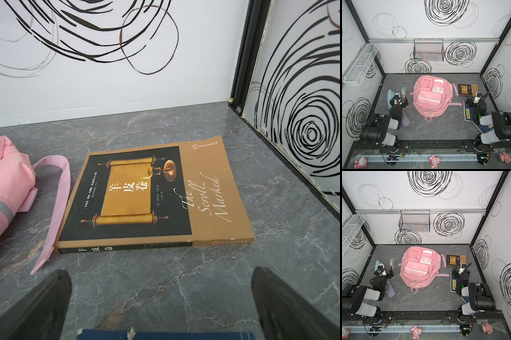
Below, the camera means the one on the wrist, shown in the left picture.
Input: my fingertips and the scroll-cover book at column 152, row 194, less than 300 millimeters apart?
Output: yes
